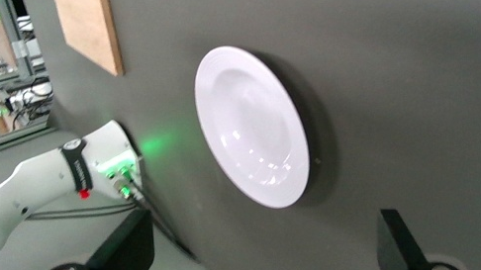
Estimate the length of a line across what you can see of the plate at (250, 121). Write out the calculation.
True span ~ 21.3 cm
Edge pixels: (213, 49), (291, 204)
Apparent span = sqrt((291 - 213)**2 + (204 - 49)**2) = 174 px
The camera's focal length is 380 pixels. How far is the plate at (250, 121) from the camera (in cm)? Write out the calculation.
Distance from the camera = focal length * true span / apparent span = 380 * 21.3 / 174 = 46.5 cm
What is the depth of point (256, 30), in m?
0.460
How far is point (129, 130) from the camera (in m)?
0.936
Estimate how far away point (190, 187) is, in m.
0.770
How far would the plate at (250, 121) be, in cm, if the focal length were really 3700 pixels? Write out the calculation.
Distance from the camera = focal length * true span / apparent span = 3700 * 21.3 / 174 = 452.9 cm
